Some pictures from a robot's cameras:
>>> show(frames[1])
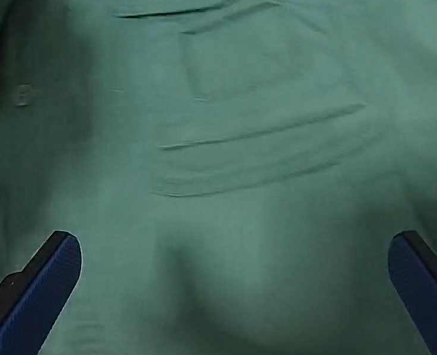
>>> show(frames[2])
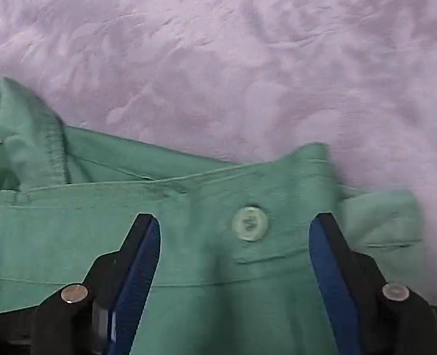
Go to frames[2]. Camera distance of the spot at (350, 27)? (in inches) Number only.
8.1
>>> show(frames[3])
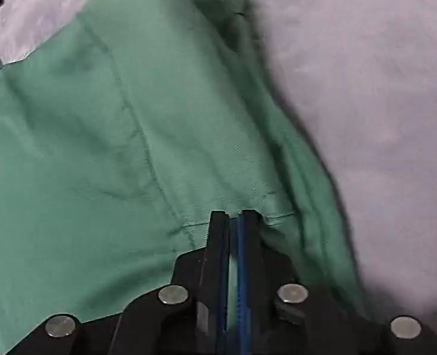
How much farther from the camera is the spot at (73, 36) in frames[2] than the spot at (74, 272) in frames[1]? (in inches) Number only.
5.6
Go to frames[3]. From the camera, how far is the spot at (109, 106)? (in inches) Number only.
6.5
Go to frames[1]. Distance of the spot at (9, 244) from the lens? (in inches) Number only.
8.7
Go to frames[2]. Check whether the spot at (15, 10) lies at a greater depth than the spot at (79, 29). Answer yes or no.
Yes.
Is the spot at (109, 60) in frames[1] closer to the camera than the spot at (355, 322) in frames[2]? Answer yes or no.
No.
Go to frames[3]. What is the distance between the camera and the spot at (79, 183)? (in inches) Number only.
6.7
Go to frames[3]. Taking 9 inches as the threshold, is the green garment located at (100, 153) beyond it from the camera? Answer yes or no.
No.
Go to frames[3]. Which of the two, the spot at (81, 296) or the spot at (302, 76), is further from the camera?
spot at (81, 296)
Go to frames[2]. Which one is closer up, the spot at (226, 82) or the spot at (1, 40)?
spot at (226, 82)
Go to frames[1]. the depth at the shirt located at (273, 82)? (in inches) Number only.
6.8
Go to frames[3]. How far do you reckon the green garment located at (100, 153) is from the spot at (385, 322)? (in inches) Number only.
5.5
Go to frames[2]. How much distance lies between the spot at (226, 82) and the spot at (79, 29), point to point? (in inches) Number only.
5.3
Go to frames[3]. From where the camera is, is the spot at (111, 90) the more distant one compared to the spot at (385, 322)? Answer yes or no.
Yes.
